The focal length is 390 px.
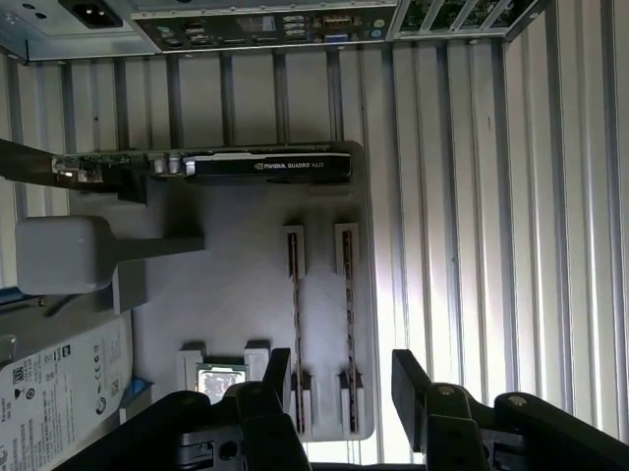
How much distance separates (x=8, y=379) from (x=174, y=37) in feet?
0.71

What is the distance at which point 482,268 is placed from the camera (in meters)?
0.28

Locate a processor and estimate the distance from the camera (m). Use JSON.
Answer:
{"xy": [220, 379], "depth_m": 0.267}

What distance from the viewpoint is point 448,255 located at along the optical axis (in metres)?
0.28

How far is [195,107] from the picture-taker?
280 mm

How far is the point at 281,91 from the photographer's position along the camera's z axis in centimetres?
27.8

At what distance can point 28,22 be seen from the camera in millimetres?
250

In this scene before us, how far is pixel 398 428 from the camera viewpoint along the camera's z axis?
0.931ft

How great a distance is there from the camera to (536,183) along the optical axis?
27.7 cm

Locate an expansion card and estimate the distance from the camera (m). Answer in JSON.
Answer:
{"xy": [264, 165], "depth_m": 0.202}

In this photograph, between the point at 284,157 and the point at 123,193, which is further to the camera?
the point at 123,193

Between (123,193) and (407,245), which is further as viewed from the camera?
(407,245)

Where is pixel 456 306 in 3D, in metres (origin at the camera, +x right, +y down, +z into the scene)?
(0.102, 0.049, 0.281)

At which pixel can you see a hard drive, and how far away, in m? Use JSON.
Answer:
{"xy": [59, 392], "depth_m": 0.201}

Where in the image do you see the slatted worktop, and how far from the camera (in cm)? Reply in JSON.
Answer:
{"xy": [472, 244], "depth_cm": 27.9}

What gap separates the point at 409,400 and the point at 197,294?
0.19 metres

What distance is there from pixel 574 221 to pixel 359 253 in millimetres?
159

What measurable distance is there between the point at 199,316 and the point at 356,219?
13.2cm

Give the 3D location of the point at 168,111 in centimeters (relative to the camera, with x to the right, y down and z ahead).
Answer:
(-10.6, -9.3, 28.0)

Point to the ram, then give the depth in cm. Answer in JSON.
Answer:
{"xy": [348, 324], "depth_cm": 27.7}

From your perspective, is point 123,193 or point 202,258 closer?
point 123,193

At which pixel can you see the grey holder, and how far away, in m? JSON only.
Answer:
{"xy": [236, 286], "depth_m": 0.277}

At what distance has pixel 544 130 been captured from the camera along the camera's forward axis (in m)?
0.28
